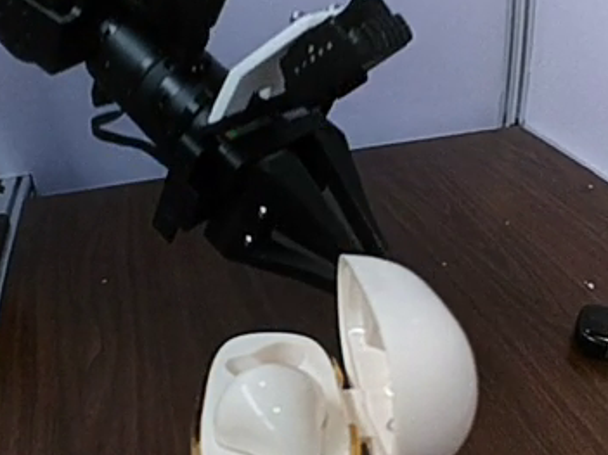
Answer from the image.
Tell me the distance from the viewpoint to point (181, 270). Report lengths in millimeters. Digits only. 539
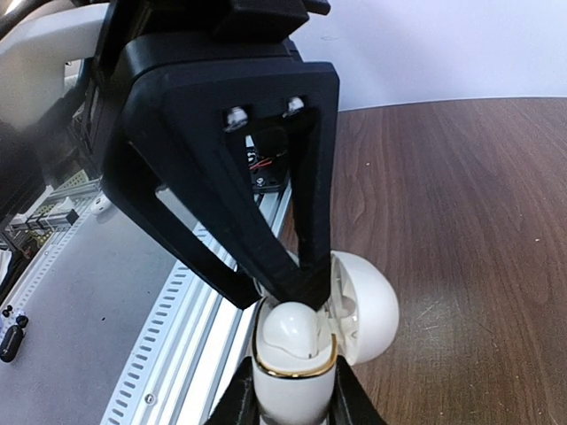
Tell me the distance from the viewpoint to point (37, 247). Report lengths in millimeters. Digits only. 564
